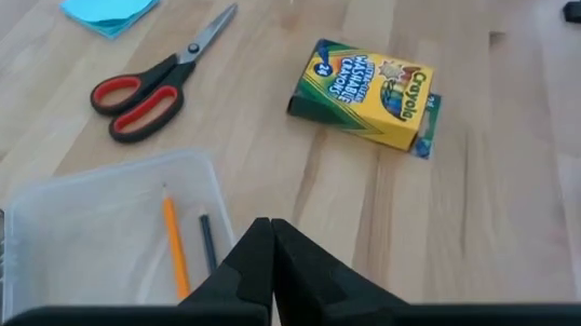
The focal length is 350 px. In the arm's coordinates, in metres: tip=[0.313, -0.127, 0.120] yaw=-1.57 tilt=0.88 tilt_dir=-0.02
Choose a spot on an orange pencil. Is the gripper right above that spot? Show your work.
Orange pencil: pixel (169, 209)
Where the gripper would land: (250, 308)
Gap right in the image: about -0.057 m
Gap up in the image: about 0.064 m
Image right, in the arm's axes = (cos(yaw), sin(yaw)) = (cos(-1.57), sin(-1.57)) = (0.001, -1.000)
Image up, in the arm's axes = (-sin(yaw), cos(yaw)) = (1.000, 0.001)
Move = gap right * image right + gap up * image up = -0.057 * (0.001, -1.000) + 0.064 * (1.000, 0.001) = (0.064, 0.057) m
Target = tip + move = (0.313, -0.127) + (0.064, 0.057) = (0.377, -0.070) m
Length of the move = sqrt(0.064^2 + 0.057^2) = 0.086 m
Lined up (within 0.02 m)? 0.086 >= 0.02, so no
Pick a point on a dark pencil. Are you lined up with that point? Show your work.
Dark pencil: pixel (210, 250)
Where the gripper would land: (250, 308)
Gap right in the image: about -0.027 m
Gap up in the image: about 0.036 m
Image right, in the arm's axes = (cos(yaw), sin(yaw)) = (cos(-1.57), sin(-1.57)) = (0.001, -1.000)
Image up, in the arm's axes = (-sin(yaw), cos(yaw)) = (1.000, 0.001)
Move = gap right * image right + gap up * image up = -0.027 * (0.001, -1.000) + 0.036 * (1.000, 0.001) = (0.036, 0.027) m
Target = tip + move = (0.313, -0.127) + (0.036, 0.027) = (0.349, -0.100) m
Length of the move = sqrt(0.036^2 + 0.027^2) = 0.045 m
Lined up (within 0.02 m)? 0.045 >= 0.02, so no
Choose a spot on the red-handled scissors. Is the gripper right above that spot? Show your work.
Red-handled scissors: pixel (154, 85)
Where the gripper would land: (250, 308)
Gap right in the image: about -0.084 m
Gap up in the image: about 0.187 m
Image right, in the arm's axes = (cos(yaw), sin(yaw)) = (cos(-1.57), sin(-1.57)) = (0.001, -1.000)
Image up, in the arm's axes = (-sin(yaw), cos(yaw)) = (1.000, 0.001)
Move = gap right * image right + gap up * image up = -0.084 * (0.001, -1.000) + 0.187 * (1.000, 0.001) = (0.187, 0.084) m
Target = tip + move = (0.313, -0.127) + (0.187, 0.084) = (0.500, -0.043) m
Length of the move = sqrt(0.187^2 + 0.084^2) = 0.205 m
Lined up (within 0.02 m)? 0.205 >= 0.02, so no
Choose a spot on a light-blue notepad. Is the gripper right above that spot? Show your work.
Light-blue notepad: pixel (111, 3)
Where the gripper would land: (250, 308)
Gap right in the image: about -0.143 m
Gap up in the image: about 0.302 m
Image right, in the arm's axes = (cos(yaw), sin(yaw)) = (cos(-1.57), sin(-1.57)) = (0.001, -1.000)
Image up, in the arm's axes = (-sin(yaw), cos(yaw)) = (1.000, 0.001)
Move = gap right * image right + gap up * image up = -0.143 * (0.001, -1.000) + 0.302 * (1.000, 0.001) = (0.302, 0.143) m
Target = tip + move = (0.313, -0.127) + (0.302, 0.143) = (0.615, 0.016) m
Length of the move = sqrt(0.302^2 + 0.143^2) = 0.334 m
Lined up (within 0.02 m)? 0.334 >= 0.02, so no
